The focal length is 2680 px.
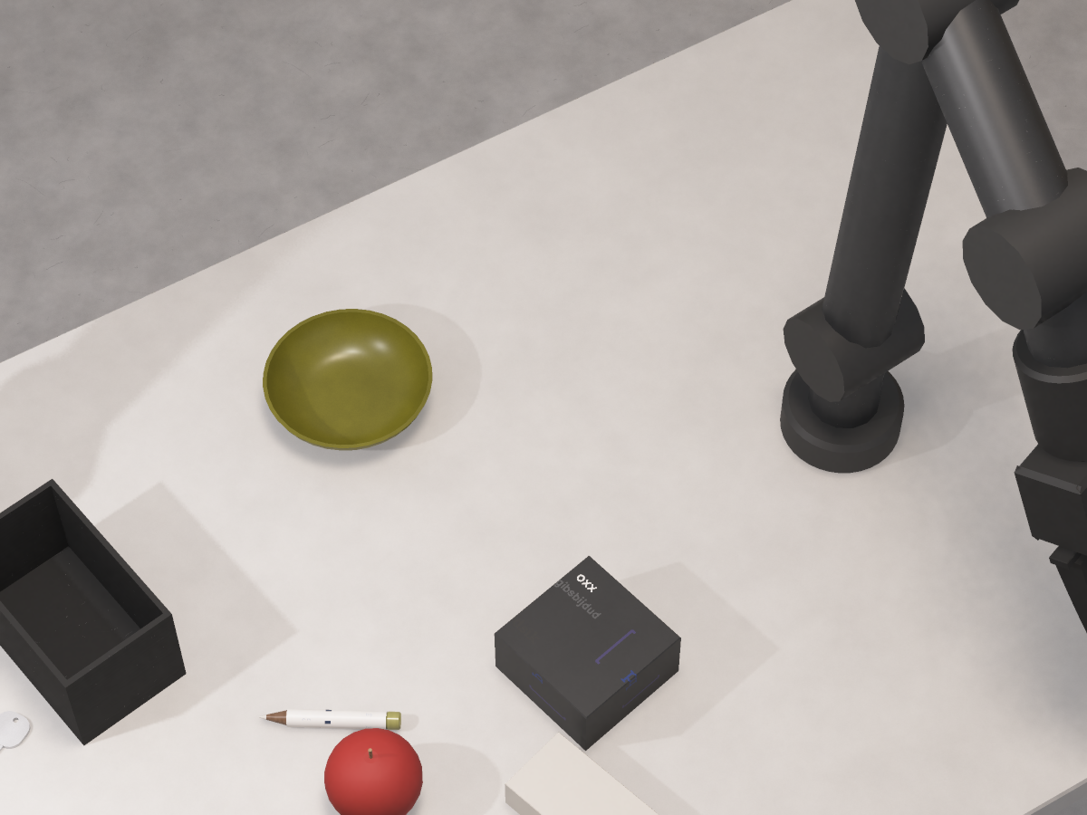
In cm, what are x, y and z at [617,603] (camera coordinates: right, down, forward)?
(5.1, 13.5, 184.5)

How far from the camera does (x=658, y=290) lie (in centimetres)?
205.6

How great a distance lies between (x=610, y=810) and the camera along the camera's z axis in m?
1.779

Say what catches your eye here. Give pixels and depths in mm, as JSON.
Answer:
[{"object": "box", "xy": [587, 652], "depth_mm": 1824}, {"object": "bin", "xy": [80, 616], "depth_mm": 1894}]

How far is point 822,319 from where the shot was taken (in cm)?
185.8

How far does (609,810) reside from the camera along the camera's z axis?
177.9 centimetres

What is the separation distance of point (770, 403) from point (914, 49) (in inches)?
19.33

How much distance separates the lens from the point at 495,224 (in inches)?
82.40

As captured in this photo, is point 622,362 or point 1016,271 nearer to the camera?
point 1016,271

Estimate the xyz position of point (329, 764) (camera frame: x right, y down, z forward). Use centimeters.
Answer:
(-14.2, 23.7, 178.0)

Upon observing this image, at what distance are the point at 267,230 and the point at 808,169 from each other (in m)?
1.150

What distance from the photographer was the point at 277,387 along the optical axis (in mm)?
1985

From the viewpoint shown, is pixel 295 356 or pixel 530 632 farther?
pixel 295 356

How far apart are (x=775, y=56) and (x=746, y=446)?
0.383 meters

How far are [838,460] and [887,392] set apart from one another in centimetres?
6.4

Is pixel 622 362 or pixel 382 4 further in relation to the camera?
pixel 382 4

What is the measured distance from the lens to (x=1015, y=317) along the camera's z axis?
60.90 inches

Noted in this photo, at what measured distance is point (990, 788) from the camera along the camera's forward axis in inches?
71.63
